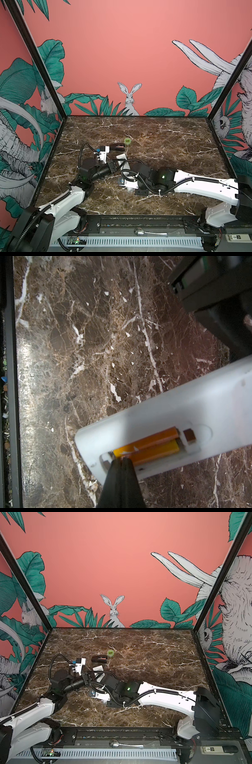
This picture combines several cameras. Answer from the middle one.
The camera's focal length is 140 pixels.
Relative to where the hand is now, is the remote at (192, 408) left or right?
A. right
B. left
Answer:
A
